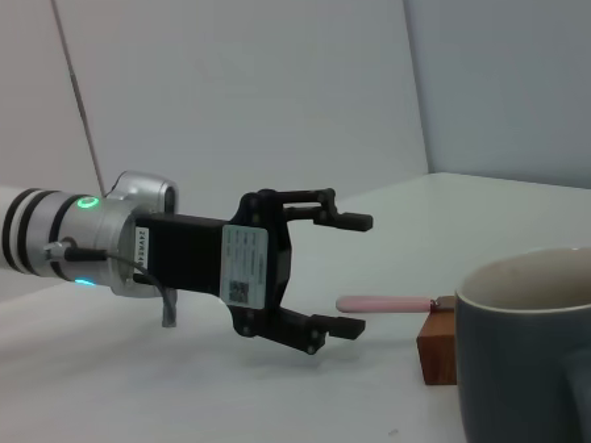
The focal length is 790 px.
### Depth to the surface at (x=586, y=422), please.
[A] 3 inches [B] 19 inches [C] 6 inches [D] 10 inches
[D]

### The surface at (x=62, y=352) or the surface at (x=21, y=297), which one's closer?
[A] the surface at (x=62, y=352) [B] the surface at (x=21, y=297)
[A]

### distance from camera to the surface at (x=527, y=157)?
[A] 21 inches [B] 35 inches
[B]

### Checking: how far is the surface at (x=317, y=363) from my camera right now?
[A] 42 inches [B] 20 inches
[B]

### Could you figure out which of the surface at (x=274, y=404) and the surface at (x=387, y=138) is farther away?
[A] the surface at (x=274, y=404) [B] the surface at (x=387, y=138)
[B]

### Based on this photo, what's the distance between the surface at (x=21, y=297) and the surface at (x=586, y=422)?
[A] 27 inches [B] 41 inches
[A]

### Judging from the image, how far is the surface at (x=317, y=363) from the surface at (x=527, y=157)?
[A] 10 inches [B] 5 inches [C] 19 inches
[C]

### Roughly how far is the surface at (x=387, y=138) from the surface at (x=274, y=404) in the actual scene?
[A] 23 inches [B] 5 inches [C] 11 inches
[A]

